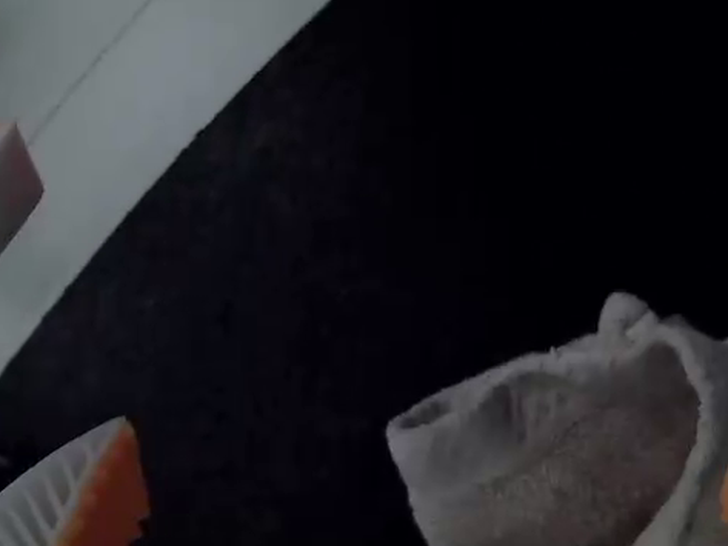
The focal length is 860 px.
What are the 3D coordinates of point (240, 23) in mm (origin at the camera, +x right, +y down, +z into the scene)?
(-70, -140, 453)

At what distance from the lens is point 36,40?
64.3 cm

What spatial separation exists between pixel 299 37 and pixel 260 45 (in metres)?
0.05

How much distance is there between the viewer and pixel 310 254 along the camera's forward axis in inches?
12.72

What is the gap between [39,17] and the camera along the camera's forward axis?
0.67m

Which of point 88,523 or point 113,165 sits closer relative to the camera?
point 88,523

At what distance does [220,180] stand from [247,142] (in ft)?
0.07

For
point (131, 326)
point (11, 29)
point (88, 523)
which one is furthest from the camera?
point (11, 29)

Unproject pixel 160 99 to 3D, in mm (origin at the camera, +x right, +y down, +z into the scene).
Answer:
(-116, -99, 460)

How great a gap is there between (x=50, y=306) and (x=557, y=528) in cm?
34.8

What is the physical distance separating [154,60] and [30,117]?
5.85 inches

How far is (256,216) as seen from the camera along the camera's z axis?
351 millimetres

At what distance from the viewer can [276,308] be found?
32.2 cm

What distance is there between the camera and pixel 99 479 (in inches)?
4.47

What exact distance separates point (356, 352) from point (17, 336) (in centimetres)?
25.6

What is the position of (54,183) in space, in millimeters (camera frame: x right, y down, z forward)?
(-196, -57, 498)

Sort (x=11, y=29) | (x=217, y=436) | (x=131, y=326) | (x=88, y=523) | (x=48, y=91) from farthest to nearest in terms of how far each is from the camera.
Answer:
(x=11, y=29) → (x=48, y=91) → (x=131, y=326) → (x=217, y=436) → (x=88, y=523)

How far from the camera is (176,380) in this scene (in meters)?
0.34

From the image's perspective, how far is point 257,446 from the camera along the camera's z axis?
0.30 metres

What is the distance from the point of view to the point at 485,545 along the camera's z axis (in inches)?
6.79

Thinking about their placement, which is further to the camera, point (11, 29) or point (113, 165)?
point (11, 29)

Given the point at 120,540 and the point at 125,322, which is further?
the point at 125,322

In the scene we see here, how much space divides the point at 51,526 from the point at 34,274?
39.8 cm
